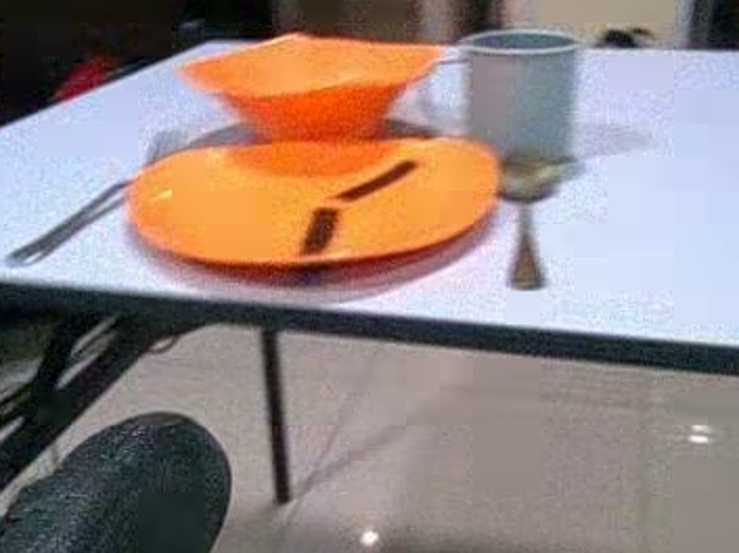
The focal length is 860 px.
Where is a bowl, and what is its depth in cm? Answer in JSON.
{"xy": [344, 89], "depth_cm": 58.6}
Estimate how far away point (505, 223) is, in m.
0.533
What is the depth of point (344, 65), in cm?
70.9
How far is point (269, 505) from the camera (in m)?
1.399
